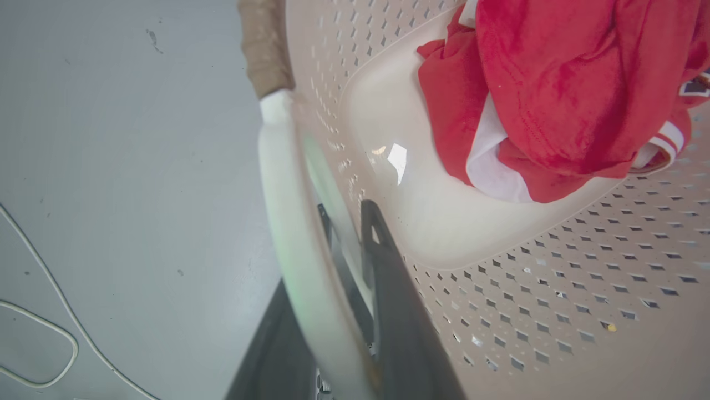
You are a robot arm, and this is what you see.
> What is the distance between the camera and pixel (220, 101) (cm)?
Estimated at 44.9 centimetres.
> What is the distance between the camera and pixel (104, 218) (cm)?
Estimated at 47.3 centimetres.
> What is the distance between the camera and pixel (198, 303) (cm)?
Estimated at 52.5 centimetres.
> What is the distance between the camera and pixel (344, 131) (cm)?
Estimated at 22.6 centimetres.
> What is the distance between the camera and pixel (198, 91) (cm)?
Estimated at 44.2 centimetres.
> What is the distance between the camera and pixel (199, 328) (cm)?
Estimated at 53.6 centimetres.
